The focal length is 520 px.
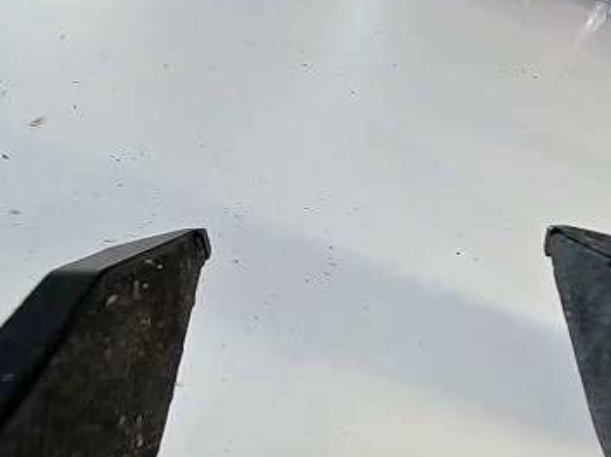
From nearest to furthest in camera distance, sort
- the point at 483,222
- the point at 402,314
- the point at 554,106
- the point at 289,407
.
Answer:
the point at 289,407 → the point at 402,314 → the point at 483,222 → the point at 554,106

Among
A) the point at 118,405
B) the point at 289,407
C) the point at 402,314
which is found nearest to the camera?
the point at 118,405

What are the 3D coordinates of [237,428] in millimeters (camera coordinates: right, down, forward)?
(-13, 40, 110)

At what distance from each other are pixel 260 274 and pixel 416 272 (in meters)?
0.049

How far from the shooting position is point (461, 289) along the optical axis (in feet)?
0.522

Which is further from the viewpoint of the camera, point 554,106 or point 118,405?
point 554,106

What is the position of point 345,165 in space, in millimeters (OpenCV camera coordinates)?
(15, -23, 193)

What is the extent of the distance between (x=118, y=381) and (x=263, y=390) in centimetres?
5.2

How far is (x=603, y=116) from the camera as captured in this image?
32.1 cm

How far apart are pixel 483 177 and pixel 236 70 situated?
0.114 metres

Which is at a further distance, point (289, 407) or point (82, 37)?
point (82, 37)

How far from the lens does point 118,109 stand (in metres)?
0.180

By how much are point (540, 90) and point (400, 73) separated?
0.371 ft

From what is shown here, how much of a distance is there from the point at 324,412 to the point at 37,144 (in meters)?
0.110

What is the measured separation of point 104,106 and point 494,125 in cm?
18.1

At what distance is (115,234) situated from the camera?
140mm

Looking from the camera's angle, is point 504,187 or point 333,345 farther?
point 504,187

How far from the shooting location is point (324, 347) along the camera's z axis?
0.130 metres

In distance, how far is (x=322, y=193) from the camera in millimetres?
176

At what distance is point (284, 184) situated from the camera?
0.571 ft

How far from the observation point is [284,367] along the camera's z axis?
0.404ft

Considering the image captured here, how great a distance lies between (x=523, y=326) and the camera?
6.06 inches

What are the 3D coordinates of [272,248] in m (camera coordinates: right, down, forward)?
(-0.009, 0.006, 0.151)
